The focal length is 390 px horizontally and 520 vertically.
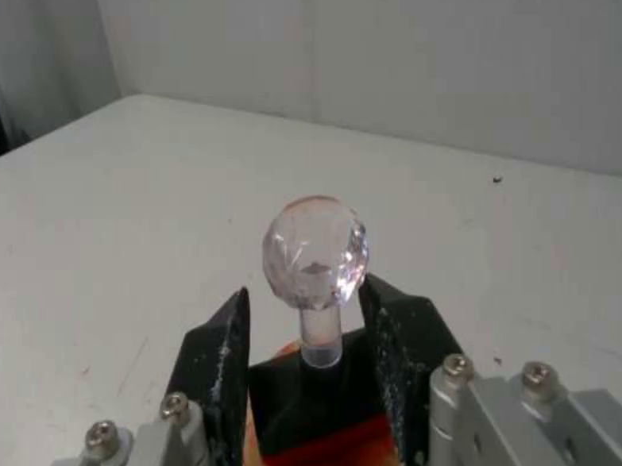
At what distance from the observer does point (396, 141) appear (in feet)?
1.029

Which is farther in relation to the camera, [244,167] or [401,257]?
[244,167]

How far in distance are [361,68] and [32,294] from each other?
257mm

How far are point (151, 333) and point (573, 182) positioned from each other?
258 mm

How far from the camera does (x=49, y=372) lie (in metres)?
0.167

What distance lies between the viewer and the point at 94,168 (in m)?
0.335

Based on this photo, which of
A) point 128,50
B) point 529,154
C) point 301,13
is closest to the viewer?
point 529,154

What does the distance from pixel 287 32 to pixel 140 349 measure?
0.245 m

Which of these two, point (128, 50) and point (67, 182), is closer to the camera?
point (67, 182)

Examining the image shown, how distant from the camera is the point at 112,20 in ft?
1.605

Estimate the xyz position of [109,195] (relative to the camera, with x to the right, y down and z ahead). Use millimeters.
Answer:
(-159, -22, 293)

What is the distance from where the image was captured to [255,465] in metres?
0.117

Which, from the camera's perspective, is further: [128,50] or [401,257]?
[128,50]

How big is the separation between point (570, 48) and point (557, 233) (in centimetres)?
8.1

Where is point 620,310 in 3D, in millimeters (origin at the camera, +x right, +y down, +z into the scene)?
(140, 26, 182)

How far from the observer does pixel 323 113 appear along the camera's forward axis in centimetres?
34.8

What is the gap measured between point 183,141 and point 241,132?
2.19 inches

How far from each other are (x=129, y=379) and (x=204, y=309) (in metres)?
0.046

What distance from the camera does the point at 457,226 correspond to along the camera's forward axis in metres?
0.233

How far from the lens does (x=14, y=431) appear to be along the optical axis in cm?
14.5

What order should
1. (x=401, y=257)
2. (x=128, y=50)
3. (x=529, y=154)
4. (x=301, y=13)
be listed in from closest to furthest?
(x=401, y=257)
(x=529, y=154)
(x=301, y=13)
(x=128, y=50)

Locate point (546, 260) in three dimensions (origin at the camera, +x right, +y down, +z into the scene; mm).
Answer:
(123, 11, 209)

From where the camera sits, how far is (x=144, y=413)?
15.3cm
